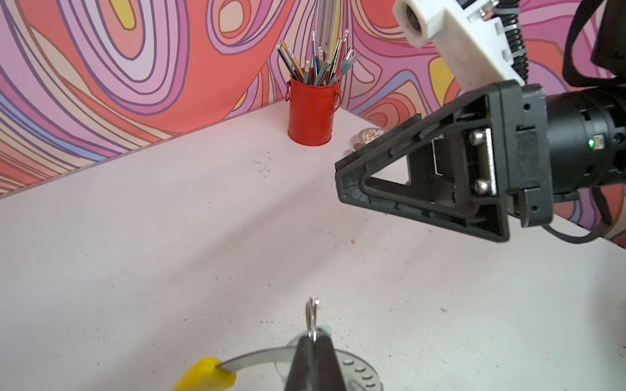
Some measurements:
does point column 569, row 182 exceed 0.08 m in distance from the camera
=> Yes.
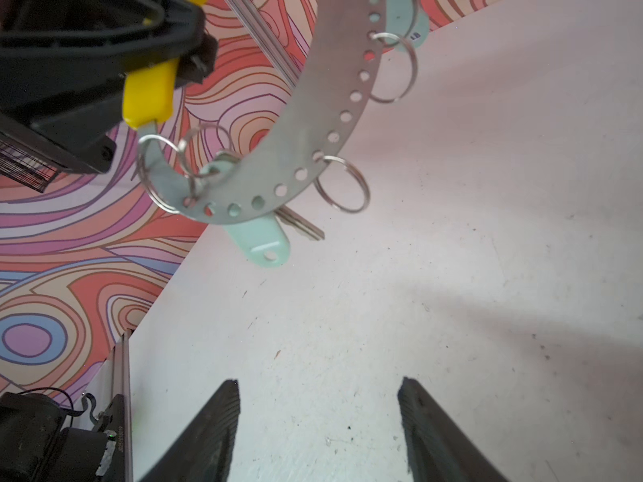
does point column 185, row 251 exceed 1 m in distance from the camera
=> No.
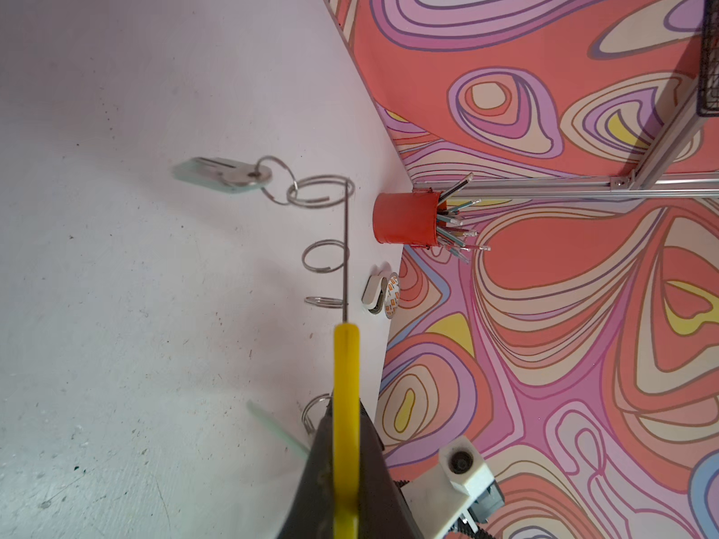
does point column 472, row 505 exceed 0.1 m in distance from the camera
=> Yes.
